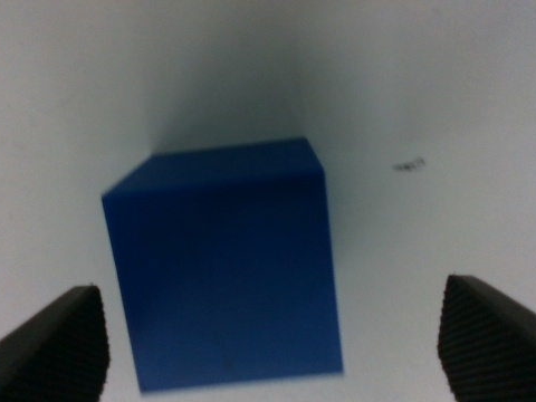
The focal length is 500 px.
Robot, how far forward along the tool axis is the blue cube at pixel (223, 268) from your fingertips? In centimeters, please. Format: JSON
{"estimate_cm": 0.9}

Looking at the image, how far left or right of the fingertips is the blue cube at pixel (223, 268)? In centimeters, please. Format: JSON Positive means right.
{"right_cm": -1.3}

